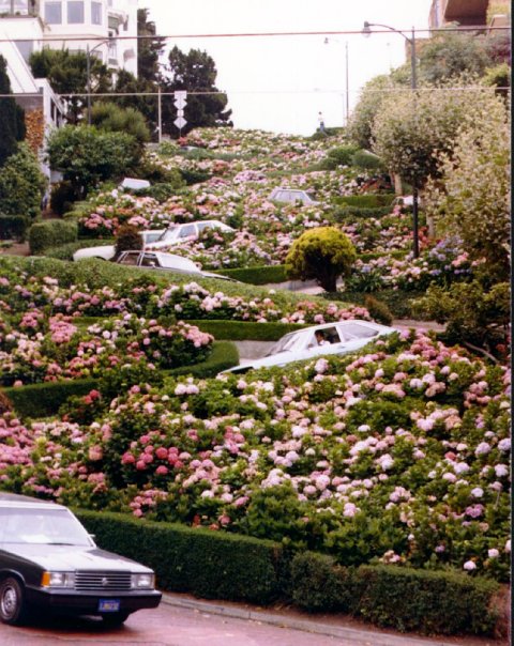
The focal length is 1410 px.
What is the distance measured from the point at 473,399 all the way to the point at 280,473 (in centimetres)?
380

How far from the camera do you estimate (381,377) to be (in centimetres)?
2219

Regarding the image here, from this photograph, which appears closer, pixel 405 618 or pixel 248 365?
pixel 405 618

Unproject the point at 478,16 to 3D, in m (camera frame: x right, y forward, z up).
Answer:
(12.43, 79.00, 17.25)

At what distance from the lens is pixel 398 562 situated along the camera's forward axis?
15828 mm

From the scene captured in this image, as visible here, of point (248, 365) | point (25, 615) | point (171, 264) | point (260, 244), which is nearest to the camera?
point (25, 615)

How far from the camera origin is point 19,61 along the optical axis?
218 feet

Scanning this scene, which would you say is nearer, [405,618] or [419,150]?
[405,618]

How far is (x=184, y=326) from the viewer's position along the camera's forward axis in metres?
27.9

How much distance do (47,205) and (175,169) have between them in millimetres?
8601

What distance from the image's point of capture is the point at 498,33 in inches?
2736

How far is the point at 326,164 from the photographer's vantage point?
72.2 m

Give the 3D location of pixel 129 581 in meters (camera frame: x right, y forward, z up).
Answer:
(-1.24, 13.64, -2.51)

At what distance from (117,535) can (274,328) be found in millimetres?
14141

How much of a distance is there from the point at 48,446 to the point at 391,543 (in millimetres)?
7096

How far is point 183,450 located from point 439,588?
5922 millimetres

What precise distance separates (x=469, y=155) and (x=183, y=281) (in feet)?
28.3

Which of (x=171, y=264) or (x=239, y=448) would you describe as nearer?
(x=239, y=448)

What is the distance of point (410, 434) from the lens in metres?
19.5

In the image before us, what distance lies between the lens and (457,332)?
80.6ft

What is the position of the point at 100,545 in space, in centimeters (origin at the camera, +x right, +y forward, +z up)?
(-197, 1762, -280)

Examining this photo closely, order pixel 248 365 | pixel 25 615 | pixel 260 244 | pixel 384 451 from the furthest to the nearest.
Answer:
pixel 260 244, pixel 248 365, pixel 384 451, pixel 25 615

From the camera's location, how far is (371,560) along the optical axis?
1570 centimetres
